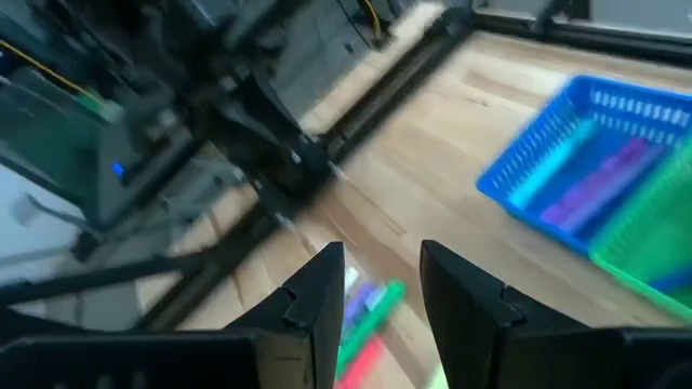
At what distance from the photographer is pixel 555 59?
440mm

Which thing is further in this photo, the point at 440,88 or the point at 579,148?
the point at 440,88

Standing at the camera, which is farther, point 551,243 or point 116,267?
point 116,267

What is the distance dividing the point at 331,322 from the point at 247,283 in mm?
469

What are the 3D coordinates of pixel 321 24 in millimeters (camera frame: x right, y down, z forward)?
(-264, -1433, 2914)

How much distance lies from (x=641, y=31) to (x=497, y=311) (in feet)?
1.562

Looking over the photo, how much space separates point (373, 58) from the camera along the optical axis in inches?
26.06

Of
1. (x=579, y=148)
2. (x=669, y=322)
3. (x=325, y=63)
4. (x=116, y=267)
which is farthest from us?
(x=325, y=63)

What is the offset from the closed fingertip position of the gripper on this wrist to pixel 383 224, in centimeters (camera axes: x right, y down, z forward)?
(2.7, 1.6, 33.2)

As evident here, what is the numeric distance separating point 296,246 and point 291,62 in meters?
2.601

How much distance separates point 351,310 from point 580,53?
1.344ft

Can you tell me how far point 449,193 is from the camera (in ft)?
1.365

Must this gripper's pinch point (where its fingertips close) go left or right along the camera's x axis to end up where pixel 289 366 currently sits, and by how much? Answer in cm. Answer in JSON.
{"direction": "left", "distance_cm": 1.9}

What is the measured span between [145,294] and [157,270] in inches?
6.98

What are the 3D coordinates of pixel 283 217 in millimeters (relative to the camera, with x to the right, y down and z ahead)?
(-102, 31, 518)

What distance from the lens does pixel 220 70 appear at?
0.327 metres

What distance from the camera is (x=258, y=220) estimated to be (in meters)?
0.545

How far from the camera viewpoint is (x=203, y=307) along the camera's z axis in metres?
0.530

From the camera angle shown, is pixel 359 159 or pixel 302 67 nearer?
pixel 359 159

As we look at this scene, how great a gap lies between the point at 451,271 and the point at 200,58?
31.6 centimetres

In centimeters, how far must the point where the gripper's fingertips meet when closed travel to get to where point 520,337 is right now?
5.7

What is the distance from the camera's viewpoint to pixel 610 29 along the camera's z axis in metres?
0.402

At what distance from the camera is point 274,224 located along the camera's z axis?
1.743 ft

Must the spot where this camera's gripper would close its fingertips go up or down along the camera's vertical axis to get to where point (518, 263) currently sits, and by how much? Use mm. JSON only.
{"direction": "down", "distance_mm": 45}

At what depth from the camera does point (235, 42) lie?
1.071 feet

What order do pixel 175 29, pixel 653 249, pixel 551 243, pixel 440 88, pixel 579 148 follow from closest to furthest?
pixel 653 249 → pixel 175 29 → pixel 551 243 → pixel 579 148 → pixel 440 88

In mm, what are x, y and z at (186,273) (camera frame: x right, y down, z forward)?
(-273, 127, 572)
